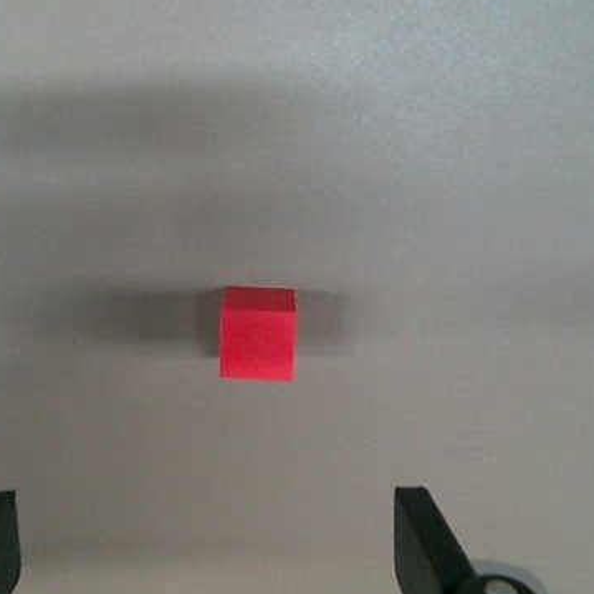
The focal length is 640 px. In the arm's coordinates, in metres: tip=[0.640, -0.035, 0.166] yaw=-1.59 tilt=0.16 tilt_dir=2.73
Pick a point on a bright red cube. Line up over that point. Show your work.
Bright red cube: at (258, 333)
Where the gripper would land: (240, 320)
Error right in the image ≈ 0.008 m
Error up in the image ≈ -0.006 m
Image right, in the arm's axes = (cos(yaw), sin(yaw)) = (cos(-1.59), sin(-1.59)) = (-0.019, -1.000)
Image up, in the arm's axes = (-sin(yaw), cos(yaw)) = (1.000, -0.019)
Move = error right × image right + error up × image up = 0.008 × (-0.019, -1.000) + (-0.006) × (1.000, -0.019) = (-0.006, -0.008) m
Goal = tip + move = (0.640, -0.035) + (-0.006, -0.008) = (0.634, -0.043) m
Distance to move = √((-0.006)² + (-0.008)²) = 0.010 m
Lined up before the move (within 0.02 m)? 0.010 < 0.02, so yes
